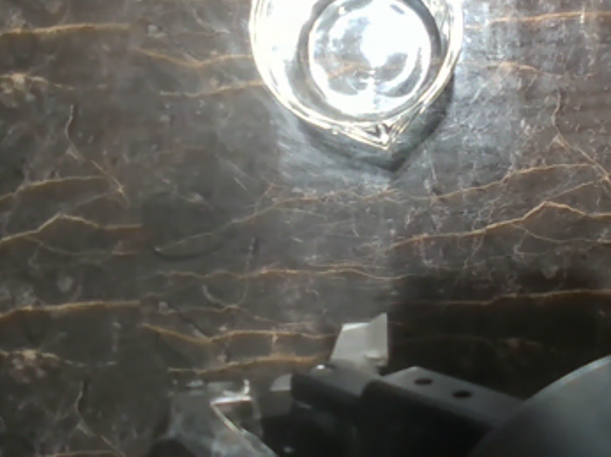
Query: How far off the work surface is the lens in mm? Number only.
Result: 424
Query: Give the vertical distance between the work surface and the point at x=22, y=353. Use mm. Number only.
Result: 0
